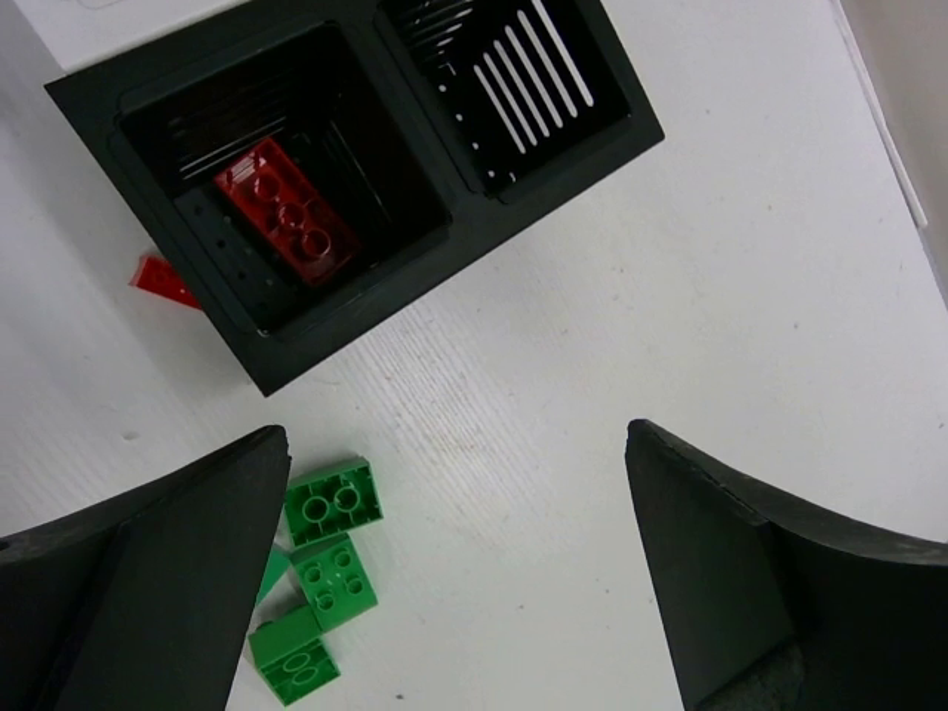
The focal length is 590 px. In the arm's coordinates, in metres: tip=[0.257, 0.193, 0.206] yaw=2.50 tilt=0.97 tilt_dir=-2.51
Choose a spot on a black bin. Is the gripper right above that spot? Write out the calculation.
Black bin: at (341, 320)
Where the gripper would land: (338, 409)
Error right in the image ≈ -0.020 m
Error up in the image ≈ 0.035 m
Image right, in the arm's axes = (cos(yaw), sin(yaw)) = (cos(2.50), sin(2.50)) = (-0.801, 0.598)
Image up, in the arm's axes = (-sin(yaw), cos(yaw)) = (-0.598, -0.801)
Move = error right × image right + error up × image up = -0.020 × (-0.801, 0.598) + 0.035 × (-0.598, -0.801) = (-0.005, -0.040) m
New position = tip + move = (0.257, 0.193) + (-0.005, -0.040) = (0.252, 0.153) m
Distance to move = √((-0.005)² + (-0.040)²) = 0.040 m
Lined up (within 0.02 m)? 0.040 ≥ 0.02, so no
